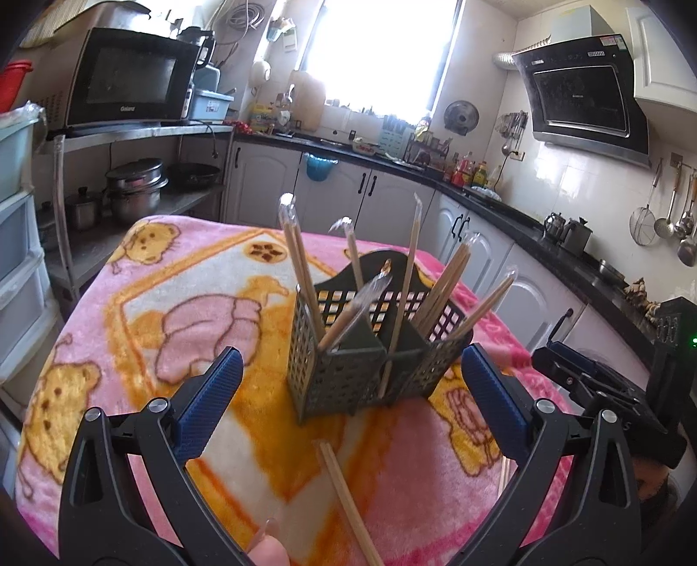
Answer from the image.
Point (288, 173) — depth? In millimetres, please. 1450 millimetres
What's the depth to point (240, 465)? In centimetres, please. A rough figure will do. 18 centimetres
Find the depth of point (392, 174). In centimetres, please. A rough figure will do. 148 centimetres
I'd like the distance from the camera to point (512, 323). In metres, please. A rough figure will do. 0.76 metres
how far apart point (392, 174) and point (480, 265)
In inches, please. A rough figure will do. 31 inches
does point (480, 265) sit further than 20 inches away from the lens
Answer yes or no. yes
